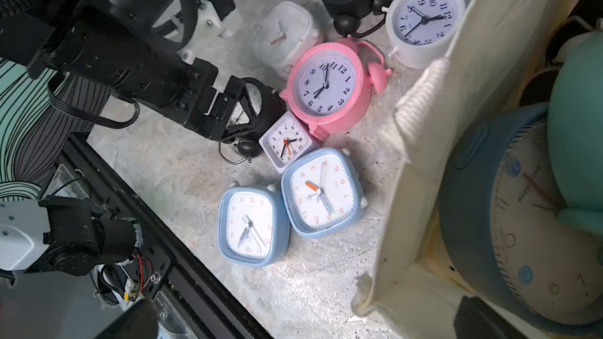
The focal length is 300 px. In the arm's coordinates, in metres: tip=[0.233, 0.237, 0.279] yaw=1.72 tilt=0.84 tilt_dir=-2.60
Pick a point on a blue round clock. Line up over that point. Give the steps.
Blue round clock: at (525, 211)
Where the gripper would land: (400, 265)
Gap right in the image ≈ 0.090 m
Gap up in the image ≈ 0.037 m
Image right, in the arm's axes = (cos(yaw), sin(yaw)) = (cos(1.72), sin(1.72)) = (-0.149, 0.989)
Image up, in the arm's axes = (-sin(yaw), cos(yaw)) = (-0.989, -0.149)
Move = gap right × image right + gap up × image up = 0.090 × (-0.149, 0.989) + 0.037 × (-0.989, -0.149) = (-0.050, 0.083) m
New position = tip + move = (0.233, 0.237) + (-0.050, 0.083) = (0.183, 0.320) m
Distance to move = √((-0.050)² + 0.083²) = 0.097 m
Lined up to begin with (within 0.02 m)? 0.097 ≥ 0.02, so no
